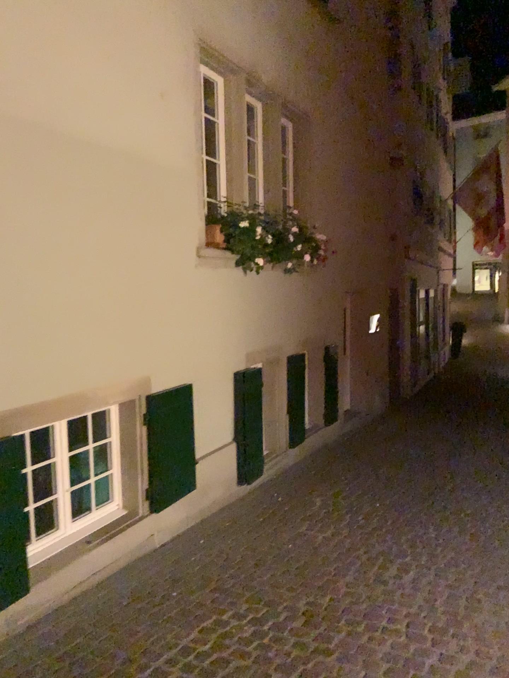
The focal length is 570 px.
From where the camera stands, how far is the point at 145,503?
13.1 feet

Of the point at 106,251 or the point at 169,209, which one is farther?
the point at 169,209

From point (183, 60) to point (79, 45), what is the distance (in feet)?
3.88

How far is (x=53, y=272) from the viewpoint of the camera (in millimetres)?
3148

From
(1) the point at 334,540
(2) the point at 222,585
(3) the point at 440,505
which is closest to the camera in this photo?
(2) the point at 222,585

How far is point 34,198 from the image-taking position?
9.86 ft

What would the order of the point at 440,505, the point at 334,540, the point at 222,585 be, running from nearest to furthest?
the point at 222,585 < the point at 334,540 < the point at 440,505

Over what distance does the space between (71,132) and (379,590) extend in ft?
10.6

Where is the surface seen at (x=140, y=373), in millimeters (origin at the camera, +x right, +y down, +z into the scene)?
(-786, 292, 3938)

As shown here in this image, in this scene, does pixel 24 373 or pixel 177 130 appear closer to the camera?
pixel 24 373

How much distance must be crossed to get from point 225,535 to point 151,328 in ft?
5.33

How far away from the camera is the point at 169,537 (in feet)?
13.5

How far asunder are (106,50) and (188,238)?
4.70ft

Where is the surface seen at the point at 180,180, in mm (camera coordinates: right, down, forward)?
(-556, -1154, 4301)

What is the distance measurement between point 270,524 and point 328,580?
975 millimetres

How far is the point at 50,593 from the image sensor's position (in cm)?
312

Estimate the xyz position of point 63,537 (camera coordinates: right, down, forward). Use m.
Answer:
(-1.15, 1.25, 3.43)

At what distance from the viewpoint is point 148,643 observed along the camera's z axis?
2.78 metres

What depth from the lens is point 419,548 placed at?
3939 millimetres

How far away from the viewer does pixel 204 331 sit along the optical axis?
15.3 feet

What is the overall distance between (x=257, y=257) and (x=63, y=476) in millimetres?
2329

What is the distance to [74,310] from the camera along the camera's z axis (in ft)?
10.9

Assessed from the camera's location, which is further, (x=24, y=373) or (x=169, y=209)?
(x=169, y=209)
